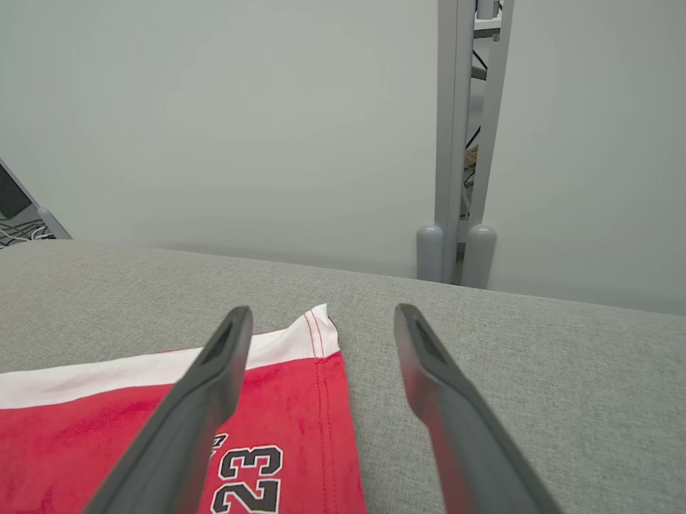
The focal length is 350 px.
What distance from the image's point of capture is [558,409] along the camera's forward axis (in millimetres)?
216

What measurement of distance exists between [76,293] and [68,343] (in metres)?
0.09

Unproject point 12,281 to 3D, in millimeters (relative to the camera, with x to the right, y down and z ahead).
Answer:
(-418, 31, 406)

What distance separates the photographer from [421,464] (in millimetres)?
202

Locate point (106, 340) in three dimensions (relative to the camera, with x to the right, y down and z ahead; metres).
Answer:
(-0.214, 0.076, 0.302)

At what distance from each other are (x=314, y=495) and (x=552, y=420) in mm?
143

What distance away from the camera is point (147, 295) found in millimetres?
343

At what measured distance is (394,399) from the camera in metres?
0.23

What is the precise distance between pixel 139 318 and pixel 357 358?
0.21m

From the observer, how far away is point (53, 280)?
0.39 m

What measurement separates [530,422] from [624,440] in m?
0.05

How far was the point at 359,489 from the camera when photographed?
0.608 ft

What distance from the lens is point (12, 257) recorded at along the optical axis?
18.40 inches

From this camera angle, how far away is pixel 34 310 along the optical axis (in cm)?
35.0

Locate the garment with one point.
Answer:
[76,435]
